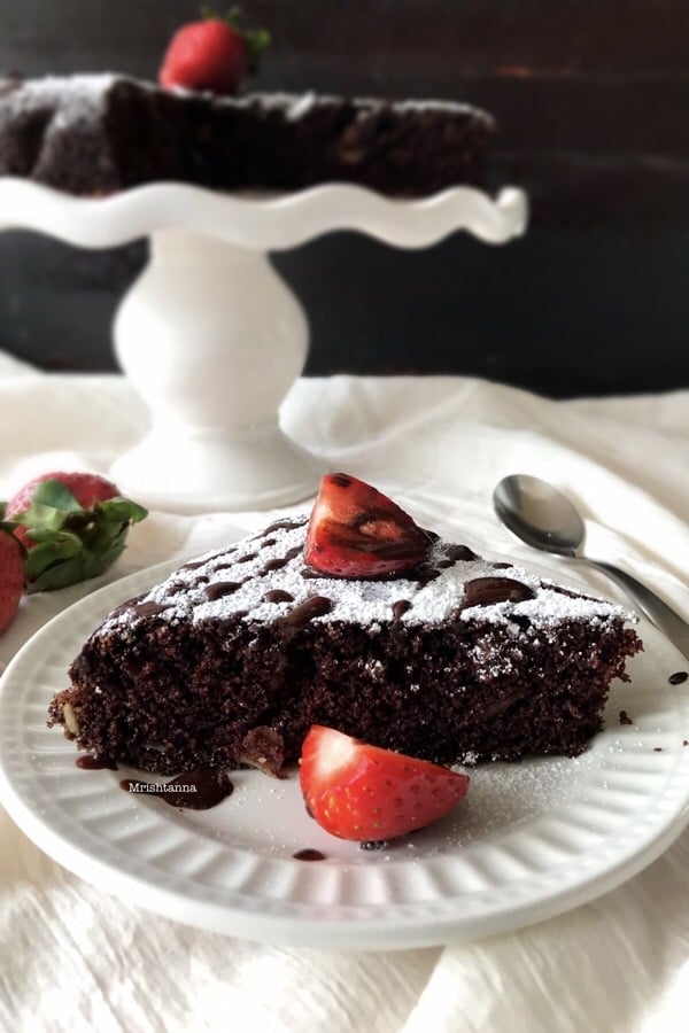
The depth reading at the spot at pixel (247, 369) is 0.525 metres.
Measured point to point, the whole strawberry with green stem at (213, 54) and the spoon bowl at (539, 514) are 0.197 metres apart.
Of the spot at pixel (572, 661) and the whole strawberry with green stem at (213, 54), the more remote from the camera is the whole strawberry with green stem at (213, 54).
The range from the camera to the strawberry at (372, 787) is 0.326 metres.
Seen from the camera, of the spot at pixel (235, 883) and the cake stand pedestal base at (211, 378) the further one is the cake stand pedestal base at (211, 378).
